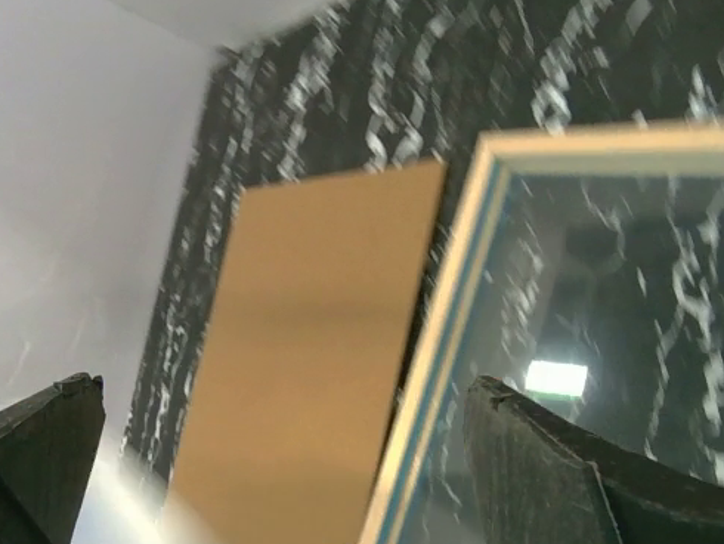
Fingertips: closer than 79 cm to the brown backing board at pixel (290, 405)? Return JSON.
=> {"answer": true}
